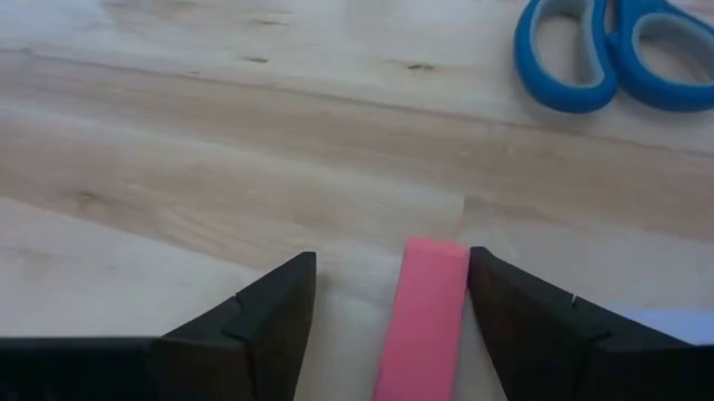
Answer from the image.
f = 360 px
The pink eraser seen at (422, 318) within 4 centimetres of the fingers' ends?
=> yes
